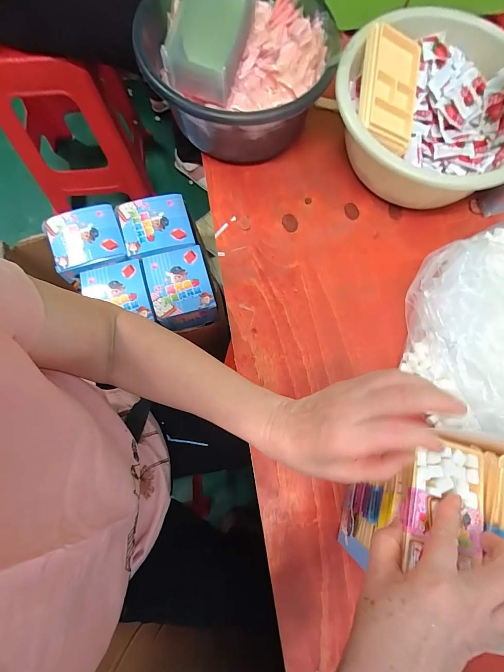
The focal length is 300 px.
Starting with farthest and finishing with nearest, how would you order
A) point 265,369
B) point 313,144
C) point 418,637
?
point 313,144 > point 265,369 > point 418,637

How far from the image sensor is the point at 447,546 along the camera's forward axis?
7.66 inches

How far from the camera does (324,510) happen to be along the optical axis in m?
0.348

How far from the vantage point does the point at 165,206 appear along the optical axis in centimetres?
82.3

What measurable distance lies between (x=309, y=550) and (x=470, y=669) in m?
0.238

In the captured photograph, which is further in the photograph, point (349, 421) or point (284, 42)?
point (284, 42)

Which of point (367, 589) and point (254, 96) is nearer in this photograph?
point (367, 589)

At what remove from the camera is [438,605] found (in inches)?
6.43

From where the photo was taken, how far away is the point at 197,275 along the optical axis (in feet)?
2.503

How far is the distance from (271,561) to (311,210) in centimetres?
50.6

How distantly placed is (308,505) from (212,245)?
1.103 metres

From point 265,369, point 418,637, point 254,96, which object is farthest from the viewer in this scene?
point 254,96

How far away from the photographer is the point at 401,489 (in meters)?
0.264

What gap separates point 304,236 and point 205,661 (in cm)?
71.1

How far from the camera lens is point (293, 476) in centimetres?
36.2

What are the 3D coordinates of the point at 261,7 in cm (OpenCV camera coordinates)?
(1.8, -44.3, 51.3)

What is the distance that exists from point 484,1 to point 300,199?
0.487m

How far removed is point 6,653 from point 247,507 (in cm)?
89.8

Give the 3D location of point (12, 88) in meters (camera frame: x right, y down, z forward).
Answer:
(-0.608, -0.604, 0.934)

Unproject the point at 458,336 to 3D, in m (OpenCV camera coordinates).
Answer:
(0.232, 0.008, 0.327)

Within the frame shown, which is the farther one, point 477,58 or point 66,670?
point 477,58

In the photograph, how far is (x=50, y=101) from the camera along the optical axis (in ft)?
4.082

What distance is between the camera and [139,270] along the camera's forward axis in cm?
78.1
